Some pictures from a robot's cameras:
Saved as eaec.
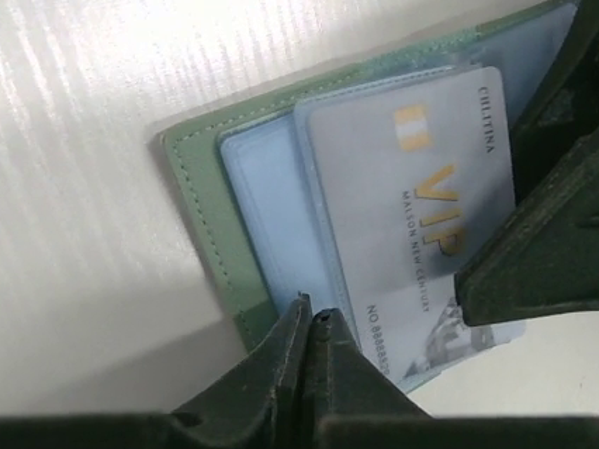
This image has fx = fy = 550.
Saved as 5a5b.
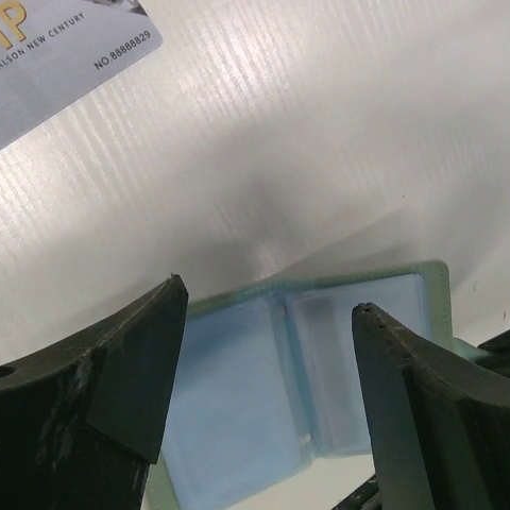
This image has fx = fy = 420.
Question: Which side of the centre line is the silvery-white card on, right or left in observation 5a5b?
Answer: Left.

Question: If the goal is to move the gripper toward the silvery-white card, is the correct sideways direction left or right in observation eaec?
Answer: Right.

